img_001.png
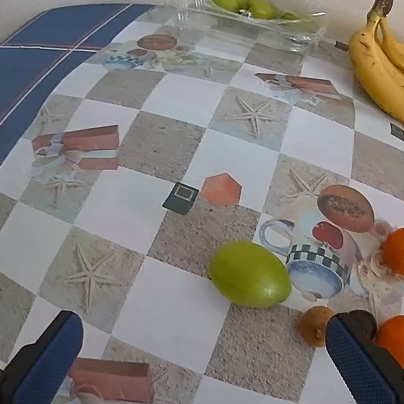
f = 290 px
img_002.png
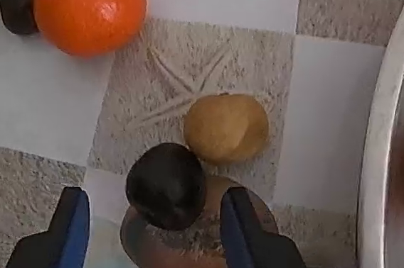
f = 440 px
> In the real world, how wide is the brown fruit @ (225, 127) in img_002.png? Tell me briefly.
I'd put it at 2.7 cm.
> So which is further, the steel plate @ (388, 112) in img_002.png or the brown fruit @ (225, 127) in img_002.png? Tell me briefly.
My answer is the brown fruit.
